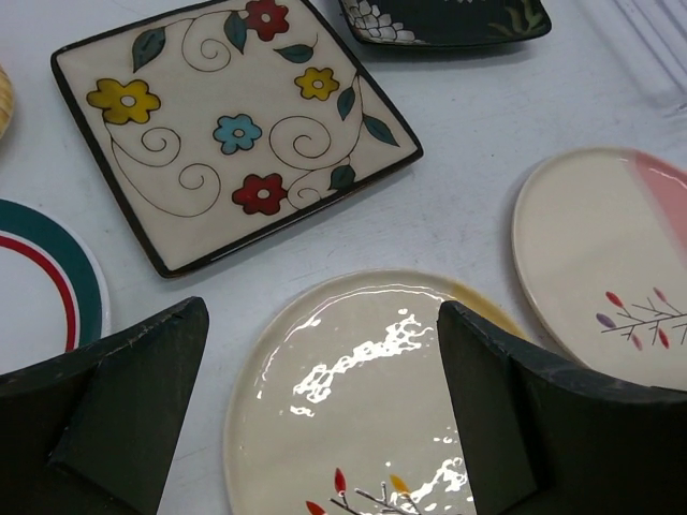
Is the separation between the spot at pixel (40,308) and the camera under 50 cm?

yes

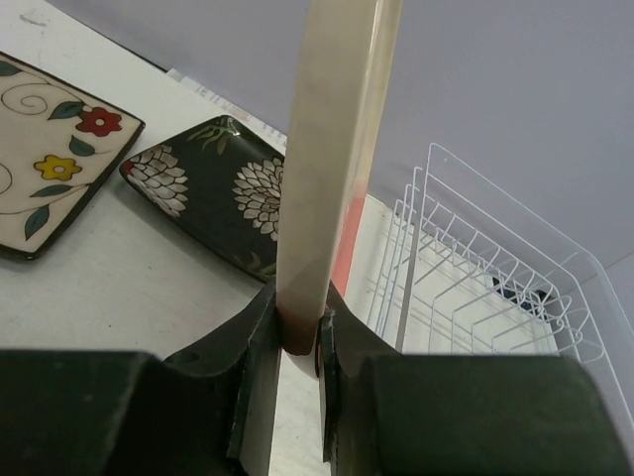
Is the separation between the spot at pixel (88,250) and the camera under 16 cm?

no

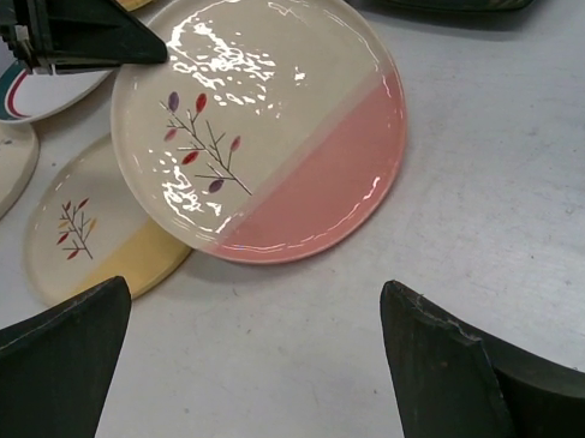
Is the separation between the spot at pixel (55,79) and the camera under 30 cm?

no

